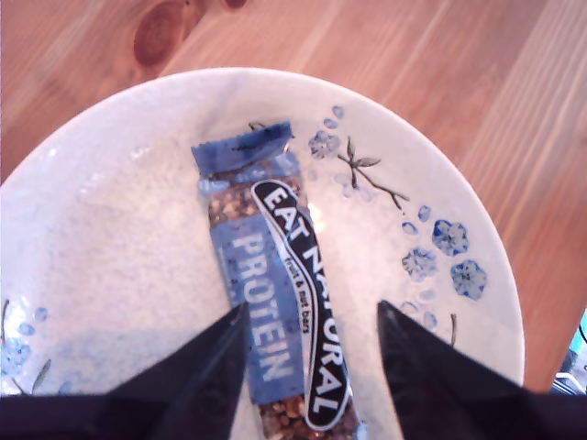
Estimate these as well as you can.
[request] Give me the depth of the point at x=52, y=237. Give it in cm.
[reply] Close to 15.4 cm.
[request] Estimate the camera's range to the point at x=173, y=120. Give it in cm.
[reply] Close to 15.9 cm.
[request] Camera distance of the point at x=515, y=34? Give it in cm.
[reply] 21.2 cm from the camera.
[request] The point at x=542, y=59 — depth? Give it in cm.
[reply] Depth: 21.1 cm.
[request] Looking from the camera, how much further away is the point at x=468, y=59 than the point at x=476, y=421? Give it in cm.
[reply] About 13.6 cm.
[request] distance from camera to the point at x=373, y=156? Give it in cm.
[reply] That's 16.7 cm.
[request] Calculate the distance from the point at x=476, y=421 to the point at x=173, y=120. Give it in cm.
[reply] 13.9 cm or so.
